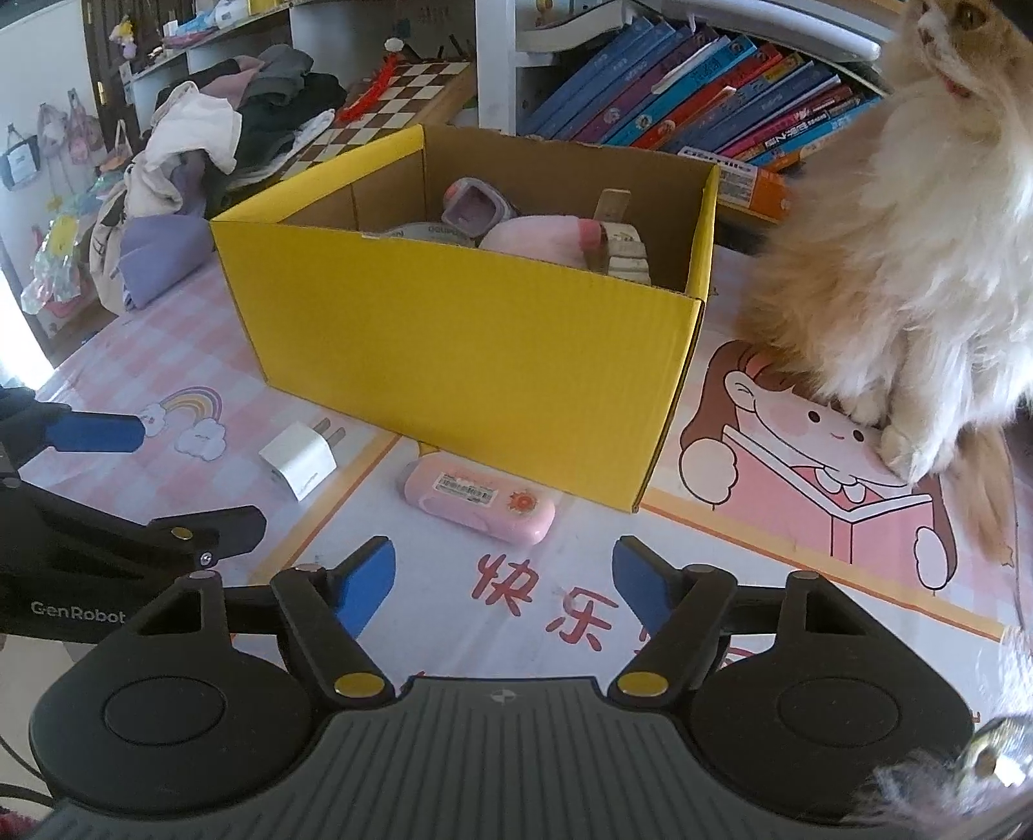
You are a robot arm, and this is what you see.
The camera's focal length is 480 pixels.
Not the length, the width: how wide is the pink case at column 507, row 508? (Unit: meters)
0.025 m

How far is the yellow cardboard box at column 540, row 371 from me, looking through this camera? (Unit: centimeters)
18.4 cm

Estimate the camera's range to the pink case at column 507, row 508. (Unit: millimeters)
204 mm

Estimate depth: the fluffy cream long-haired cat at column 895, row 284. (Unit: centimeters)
18.4 cm

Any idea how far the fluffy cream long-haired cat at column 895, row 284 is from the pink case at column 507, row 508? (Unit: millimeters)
236 mm

